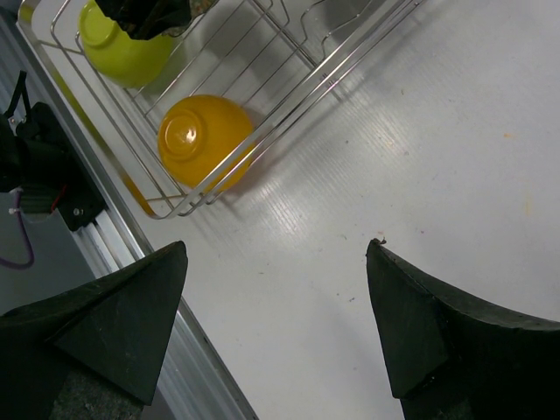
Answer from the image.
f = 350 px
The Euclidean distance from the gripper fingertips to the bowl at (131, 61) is 0.354 m.
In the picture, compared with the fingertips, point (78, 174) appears higher.
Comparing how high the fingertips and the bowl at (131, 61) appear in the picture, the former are lower.
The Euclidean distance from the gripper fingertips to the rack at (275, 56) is 0.320 m.
